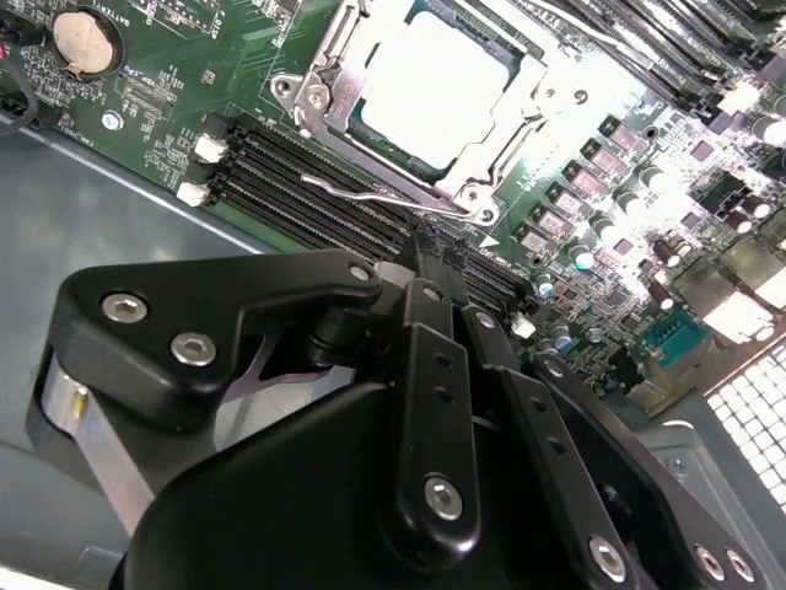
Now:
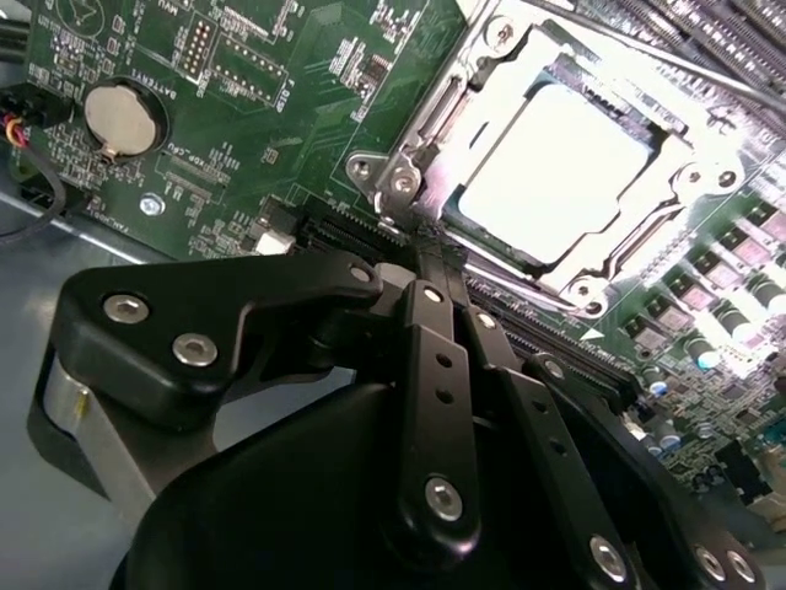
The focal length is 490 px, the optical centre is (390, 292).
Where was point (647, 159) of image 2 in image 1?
[509, 76]
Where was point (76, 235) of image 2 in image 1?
[48, 144]
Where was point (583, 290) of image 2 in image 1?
[473, 196]
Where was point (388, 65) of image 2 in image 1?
out of view
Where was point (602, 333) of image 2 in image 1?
[497, 241]
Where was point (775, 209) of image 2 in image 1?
[619, 123]
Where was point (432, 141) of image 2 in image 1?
[336, 61]
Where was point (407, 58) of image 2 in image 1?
out of view
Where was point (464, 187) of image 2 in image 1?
[365, 100]
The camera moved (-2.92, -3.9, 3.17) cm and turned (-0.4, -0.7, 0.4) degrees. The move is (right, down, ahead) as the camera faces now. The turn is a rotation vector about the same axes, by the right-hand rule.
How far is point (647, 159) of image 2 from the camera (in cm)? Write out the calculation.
Match in image 1: (509, 76)
Lens distortion: small
Corrected for the turn = (509, 76) rotated by (0.4, 0.7, -0.4) degrees = (514, 70)
Disparity in x = 514 - 647 = -133 px
Pixels from centre = 514 - 390 = 124 px
Depth = (focal length × move right - pixels from centre × move ahead) / disparity = (490 × (-2.92) - 124 × 3.17) / (-133) = (-1430.8 - 393.08) / (-133) = -1823.88 / (-133) = 13.7 cm
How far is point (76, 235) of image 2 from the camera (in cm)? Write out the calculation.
Match in image 1: (48, 144)
Lens distortion: small
Corrected for the turn = (48, 144) rotated by (0.4, 0.7, -0.4) degrees = (55, 144)
Disparity in y = 144 - 235 = -91 px
Pixels from centre = 144 - 292 = -148 px
Depth = (focal length × move down - pixels from centre × move ahead) / disparity = (490 × (-3.9) - (-148) × 3.17) / (-91) = (-1911 - (-469.16)) / (-91) = -1441.84 / (-91) = 15.8 cm
